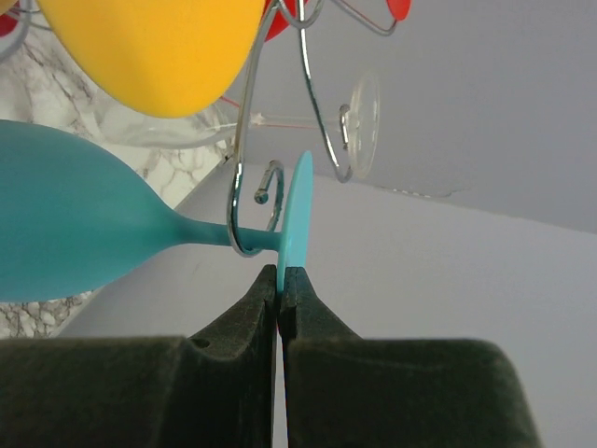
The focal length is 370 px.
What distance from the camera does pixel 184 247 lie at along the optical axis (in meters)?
0.591

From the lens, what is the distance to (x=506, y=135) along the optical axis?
19.12 inches

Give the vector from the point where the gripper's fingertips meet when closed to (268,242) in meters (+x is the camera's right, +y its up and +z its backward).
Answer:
(-0.006, 0.012, -0.002)

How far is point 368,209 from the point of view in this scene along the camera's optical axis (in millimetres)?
606

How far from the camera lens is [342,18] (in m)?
0.474

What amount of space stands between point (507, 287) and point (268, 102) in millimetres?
459

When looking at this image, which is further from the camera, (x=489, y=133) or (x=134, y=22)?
(x=489, y=133)

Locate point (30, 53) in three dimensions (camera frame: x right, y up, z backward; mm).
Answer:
(-261, 166, -351)

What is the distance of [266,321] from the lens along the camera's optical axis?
0.088m

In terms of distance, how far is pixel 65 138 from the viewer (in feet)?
0.512

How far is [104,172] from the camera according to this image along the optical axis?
5.93 inches

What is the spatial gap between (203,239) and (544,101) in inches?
18.40

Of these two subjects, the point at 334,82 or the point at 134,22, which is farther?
the point at 334,82

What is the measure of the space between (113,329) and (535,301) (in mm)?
553

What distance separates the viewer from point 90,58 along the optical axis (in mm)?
66

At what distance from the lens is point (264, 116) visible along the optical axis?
0.639 meters

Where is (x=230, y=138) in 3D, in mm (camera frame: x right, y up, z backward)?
(-129, 162, -682)

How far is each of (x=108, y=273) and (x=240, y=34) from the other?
105 millimetres

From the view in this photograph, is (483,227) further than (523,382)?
Yes

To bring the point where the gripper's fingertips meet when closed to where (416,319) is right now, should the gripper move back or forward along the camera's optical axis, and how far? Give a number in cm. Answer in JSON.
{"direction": "forward", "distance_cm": 31.3}

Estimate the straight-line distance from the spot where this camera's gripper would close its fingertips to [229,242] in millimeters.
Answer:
25

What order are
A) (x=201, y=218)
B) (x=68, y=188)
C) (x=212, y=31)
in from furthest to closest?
1. (x=201, y=218)
2. (x=68, y=188)
3. (x=212, y=31)

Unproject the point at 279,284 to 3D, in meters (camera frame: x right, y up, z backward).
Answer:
(-0.007, -0.019, -0.119)

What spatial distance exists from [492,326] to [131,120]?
0.523 meters

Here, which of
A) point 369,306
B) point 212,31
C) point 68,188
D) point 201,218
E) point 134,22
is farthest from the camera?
point 201,218

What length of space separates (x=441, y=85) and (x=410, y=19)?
3.61 inches

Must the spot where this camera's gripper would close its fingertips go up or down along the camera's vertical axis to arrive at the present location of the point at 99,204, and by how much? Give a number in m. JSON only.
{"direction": "up", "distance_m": 0.026}
